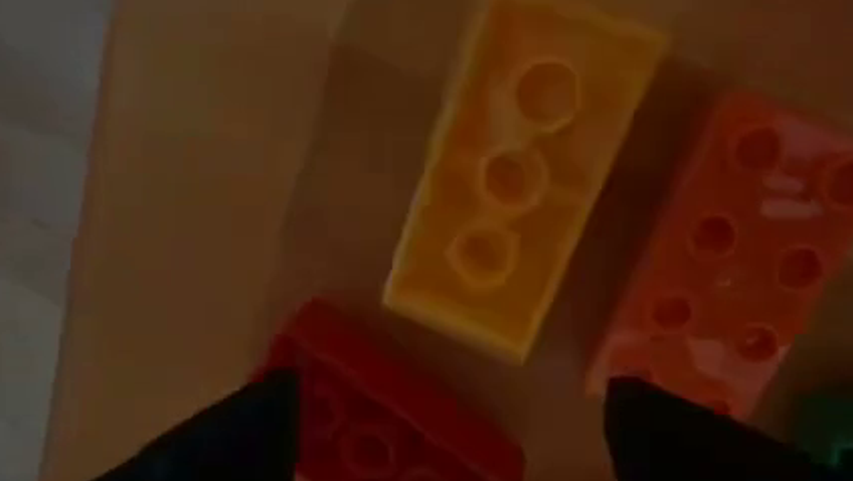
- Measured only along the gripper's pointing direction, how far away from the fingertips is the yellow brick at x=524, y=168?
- The yellow brick at x=524, y=168 is 26 millimetres ahead.
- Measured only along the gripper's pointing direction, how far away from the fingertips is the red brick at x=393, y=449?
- The red brick at x=393, y=449 is 25 millimetres ahead.
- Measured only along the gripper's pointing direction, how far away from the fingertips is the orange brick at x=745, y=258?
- The orange brick at x=745, y=258 is 16 millimetres ahead.
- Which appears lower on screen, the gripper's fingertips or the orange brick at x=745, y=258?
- The gripper's fingertips are lower in the photo.
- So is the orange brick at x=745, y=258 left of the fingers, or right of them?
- Right.
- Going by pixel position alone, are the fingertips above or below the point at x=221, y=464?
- The fingertips appear above the point at x=221, y=464 in the picture.
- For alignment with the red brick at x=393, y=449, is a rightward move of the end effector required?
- nope
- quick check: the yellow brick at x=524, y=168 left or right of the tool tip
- Going by the photo, right.
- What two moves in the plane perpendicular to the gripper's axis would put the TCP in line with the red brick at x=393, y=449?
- It's 12 millimetres to the left and 29 millimetres down in the gripper's frame.
